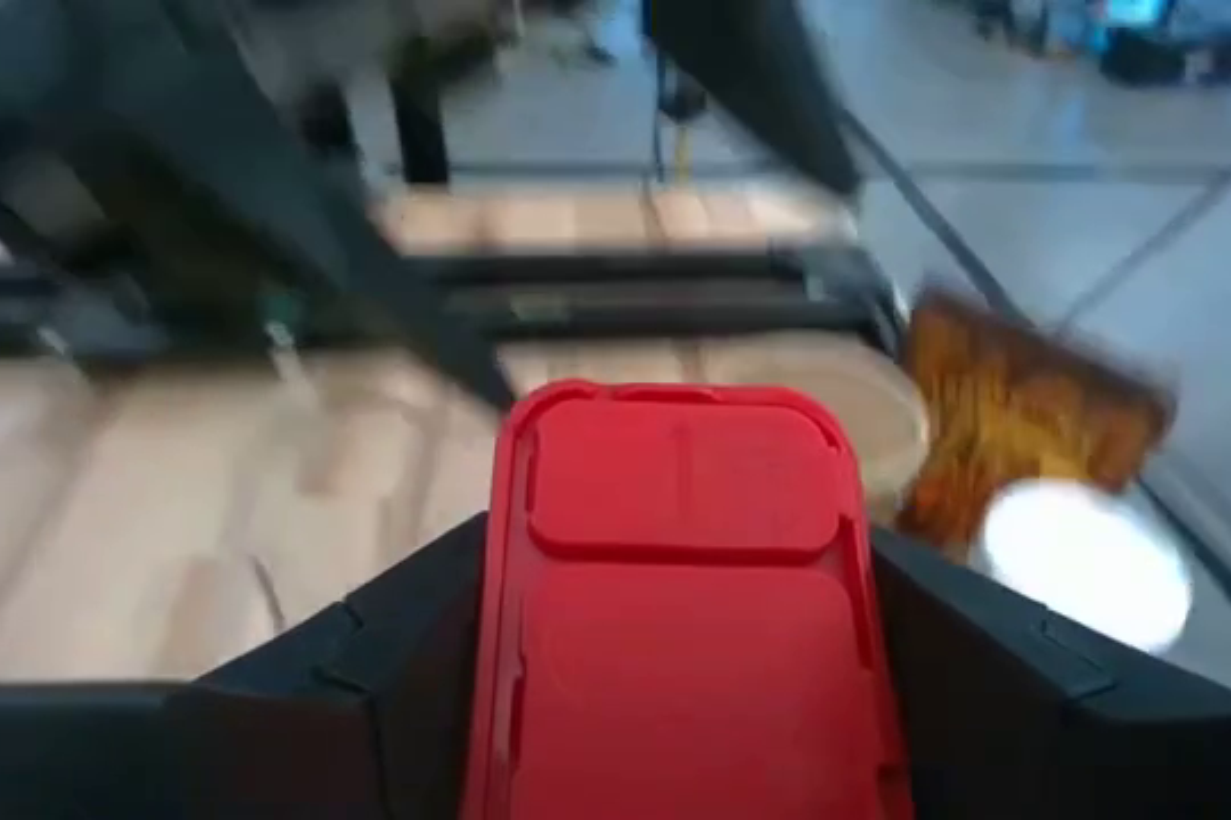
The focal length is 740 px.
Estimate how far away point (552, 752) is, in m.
0.080
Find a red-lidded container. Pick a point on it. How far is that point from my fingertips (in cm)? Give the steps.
Where the fingertips would meet: at (687, 540), depth ≈ 10.9 cm
Red-lidded container: at (682, 695), depth ≈ 8.2 cm
Ahead = object depth − fingertip depth = 8.2 − 10.9 = -2.7 cm
Right of the fingertips ≈ -0.3 cm
Down from the fingertips ≈ 1.3 cm
Straight-line distance = √(ahead² + right² + down²) = √((-2.7)² + (-0.3)² + 1.3²) = 3.0 cm
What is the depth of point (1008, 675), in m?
0.065
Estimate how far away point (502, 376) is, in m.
0.119
